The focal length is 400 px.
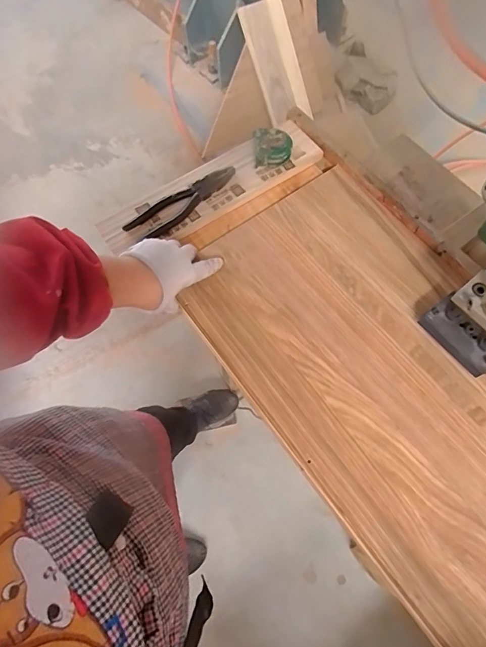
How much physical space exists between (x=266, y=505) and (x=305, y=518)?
0.118 m

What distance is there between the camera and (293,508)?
1192 millimetres

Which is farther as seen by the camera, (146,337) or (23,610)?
(146,337)

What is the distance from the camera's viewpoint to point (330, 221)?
1.953 ft

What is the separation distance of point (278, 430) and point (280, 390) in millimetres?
49

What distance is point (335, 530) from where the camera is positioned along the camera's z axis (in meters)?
1.164

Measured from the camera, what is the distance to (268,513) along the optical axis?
1191 mm

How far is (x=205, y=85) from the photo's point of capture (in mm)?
1431

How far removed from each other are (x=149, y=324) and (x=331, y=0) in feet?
4.067

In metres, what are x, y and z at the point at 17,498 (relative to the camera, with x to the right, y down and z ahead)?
(-0.135, 0.105, 0.240)

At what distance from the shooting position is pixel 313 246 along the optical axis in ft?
1.907

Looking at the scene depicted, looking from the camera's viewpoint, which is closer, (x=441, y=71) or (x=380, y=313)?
(x=380, y=313)

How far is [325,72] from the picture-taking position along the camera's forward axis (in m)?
1.359

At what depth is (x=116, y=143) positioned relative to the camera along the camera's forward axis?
1.505 metres

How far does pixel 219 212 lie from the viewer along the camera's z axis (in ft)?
2.005

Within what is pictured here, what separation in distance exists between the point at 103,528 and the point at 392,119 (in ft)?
4.821

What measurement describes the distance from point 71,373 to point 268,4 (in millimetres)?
1289

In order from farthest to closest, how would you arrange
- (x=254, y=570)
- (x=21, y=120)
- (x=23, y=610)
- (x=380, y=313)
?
(x=21, y=120) → (x=254, y=570) → (x=380, y=313) → (x=23, y=610)

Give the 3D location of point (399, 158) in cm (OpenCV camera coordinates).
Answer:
(30.6, -32.2, 78.6)

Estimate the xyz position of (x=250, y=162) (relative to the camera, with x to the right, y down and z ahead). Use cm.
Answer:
(1.2, -25.4, 63.3)

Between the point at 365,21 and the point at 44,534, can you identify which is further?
the point at 365,21

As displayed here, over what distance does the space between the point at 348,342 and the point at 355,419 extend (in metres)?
0.098

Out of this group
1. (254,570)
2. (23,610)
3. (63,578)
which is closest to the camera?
(23,610)
